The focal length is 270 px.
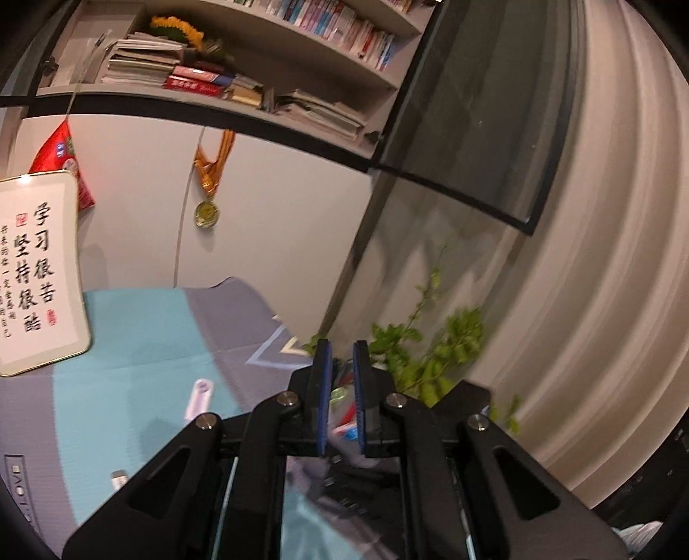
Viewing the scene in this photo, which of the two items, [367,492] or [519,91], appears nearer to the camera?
[367,492]

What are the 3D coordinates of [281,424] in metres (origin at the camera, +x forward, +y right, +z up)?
(0.063, -0.018, -0.039)

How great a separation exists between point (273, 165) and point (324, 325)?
2.128 feet

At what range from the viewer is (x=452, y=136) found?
643mm

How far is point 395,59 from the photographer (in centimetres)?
66.6

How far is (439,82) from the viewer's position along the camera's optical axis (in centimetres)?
65.5

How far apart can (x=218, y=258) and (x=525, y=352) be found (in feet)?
2.770

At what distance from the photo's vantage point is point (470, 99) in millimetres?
587

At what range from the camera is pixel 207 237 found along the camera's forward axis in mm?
581

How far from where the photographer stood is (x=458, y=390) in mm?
174

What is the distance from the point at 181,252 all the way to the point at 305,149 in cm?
41.5

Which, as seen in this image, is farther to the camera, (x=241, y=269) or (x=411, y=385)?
(x=241, y=269)

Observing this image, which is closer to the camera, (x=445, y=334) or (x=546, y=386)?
(x=546, y=386)

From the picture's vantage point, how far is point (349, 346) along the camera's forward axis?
3.373 ft

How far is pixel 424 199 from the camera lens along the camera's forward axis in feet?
2.548

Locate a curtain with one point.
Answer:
(603, 258)

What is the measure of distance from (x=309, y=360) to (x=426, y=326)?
0.431 metres

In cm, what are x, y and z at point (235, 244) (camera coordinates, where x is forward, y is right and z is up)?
(63.6, -28.5, 9.6)
